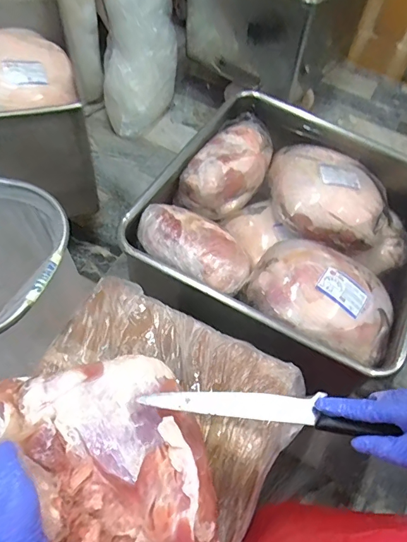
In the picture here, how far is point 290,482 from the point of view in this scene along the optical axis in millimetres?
1325

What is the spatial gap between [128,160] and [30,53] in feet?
2.55

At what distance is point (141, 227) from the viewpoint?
0.94 metres

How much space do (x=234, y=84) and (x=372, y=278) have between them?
4.382 ft

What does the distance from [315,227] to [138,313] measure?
510 mm

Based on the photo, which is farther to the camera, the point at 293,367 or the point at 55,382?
the point at 293,367

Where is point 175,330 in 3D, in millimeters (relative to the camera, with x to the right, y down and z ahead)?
(-50, 106, 761)

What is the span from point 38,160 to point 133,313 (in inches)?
28.18

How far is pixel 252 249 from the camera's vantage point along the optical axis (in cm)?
106.8

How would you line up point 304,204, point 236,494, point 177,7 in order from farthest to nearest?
1. point 177,7
2. point 304,204
3. point 236,494

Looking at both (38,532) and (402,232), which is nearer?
(38,532)

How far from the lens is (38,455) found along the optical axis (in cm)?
47.1

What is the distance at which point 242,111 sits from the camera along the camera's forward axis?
1.21 m

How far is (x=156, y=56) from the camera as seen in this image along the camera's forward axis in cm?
186.0

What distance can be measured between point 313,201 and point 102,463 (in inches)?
30.37

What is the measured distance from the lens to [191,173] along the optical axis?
3.478ft

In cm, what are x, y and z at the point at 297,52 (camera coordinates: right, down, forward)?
(40.1, -92.9, 182.3)

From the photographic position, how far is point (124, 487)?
0.47 metres

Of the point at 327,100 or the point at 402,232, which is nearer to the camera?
the point at 402,232

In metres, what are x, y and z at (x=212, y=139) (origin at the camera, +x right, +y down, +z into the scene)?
(0.022, -0.339, 1.106)

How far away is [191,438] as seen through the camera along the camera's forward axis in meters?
0.53

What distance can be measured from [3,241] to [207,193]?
1.586ft

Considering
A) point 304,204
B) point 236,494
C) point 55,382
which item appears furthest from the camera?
point 304,204
